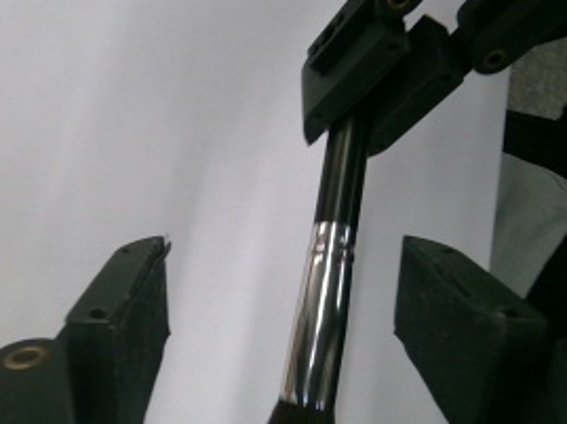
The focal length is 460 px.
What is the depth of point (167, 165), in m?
0.23
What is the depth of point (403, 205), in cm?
22.5
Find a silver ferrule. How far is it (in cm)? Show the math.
Location: (321, 317)
Endpoints: (298, 310), (346, 319)
Apparent size = √((346 - 298)² + (319 - 310)²) = 49 px
Real size ≈ 1.2 cm
Distance from the camera = focal length × real size / apparent size = 460 × 1.2 / 49 = 11.3 cm
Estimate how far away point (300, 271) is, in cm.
21.8
